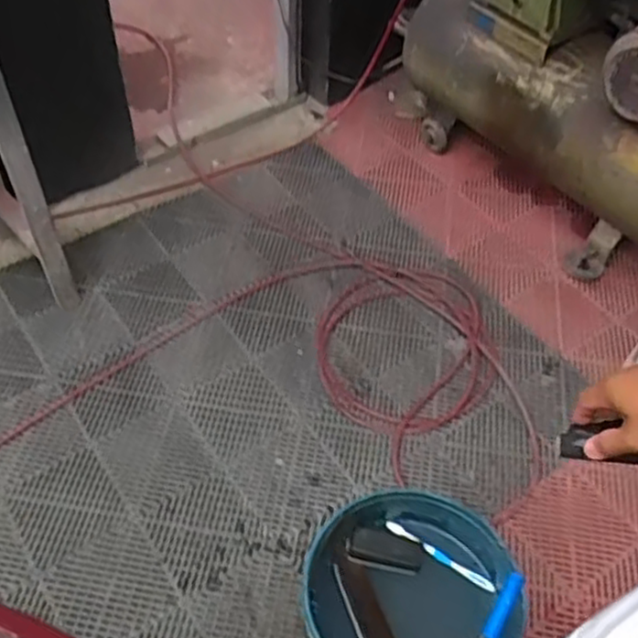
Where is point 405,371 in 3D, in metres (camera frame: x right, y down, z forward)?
(0.201, 0.121, 1.682)

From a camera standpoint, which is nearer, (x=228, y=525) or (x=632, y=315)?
(x=228, y=525)

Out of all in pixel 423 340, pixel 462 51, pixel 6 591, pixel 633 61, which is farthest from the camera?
pixel 462 51

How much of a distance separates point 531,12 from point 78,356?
4.568 feet

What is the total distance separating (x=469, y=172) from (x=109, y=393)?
1.23 m

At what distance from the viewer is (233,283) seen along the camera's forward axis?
1.88 metres

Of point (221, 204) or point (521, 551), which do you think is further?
point (221, 204)

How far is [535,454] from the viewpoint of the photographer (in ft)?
5.07

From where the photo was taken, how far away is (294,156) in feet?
7.41

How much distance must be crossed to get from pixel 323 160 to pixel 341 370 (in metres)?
0.82

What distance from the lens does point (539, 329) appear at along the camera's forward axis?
5.796 ft

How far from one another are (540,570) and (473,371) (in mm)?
478

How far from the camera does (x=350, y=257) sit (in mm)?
1937

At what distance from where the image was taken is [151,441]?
5.095 ft

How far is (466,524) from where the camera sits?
3.651 ft

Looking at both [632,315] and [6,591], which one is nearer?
[6,591]

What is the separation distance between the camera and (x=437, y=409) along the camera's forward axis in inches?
63.27

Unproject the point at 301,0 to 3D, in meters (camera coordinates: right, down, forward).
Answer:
(-0.051, -0.934, 2.154)

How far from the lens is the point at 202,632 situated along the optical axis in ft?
4.23

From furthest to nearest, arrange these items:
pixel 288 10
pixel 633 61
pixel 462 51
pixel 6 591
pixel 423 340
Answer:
pixel 288 10
pixel 462 51
pixel 423 340
pixel 633 61
pixel 6 591

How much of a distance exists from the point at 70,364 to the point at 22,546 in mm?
445

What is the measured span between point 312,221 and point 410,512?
106.4 centimetres

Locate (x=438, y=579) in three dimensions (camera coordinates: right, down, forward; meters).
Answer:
(0.186, 0.405, 1.122)
